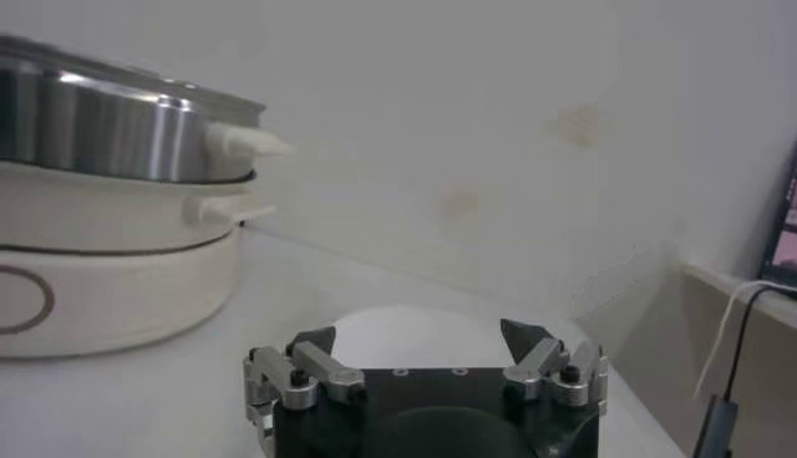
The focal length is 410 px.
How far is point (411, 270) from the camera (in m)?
0.727
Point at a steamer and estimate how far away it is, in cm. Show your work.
Position in the image: (118, 224)
Edge pixels: (145, 71), (145, 344)
Span in the image = 344 − 71 = 273 px
True span ≈ 21.5 cm
Depth = focal length × true span ÷ span in the image = 410 × 21.5 ÷ 273 = 32.3 cm
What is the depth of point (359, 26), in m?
0.657
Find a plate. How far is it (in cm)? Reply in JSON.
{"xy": [424, 335], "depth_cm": 48.7}
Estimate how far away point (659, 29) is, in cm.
63.2
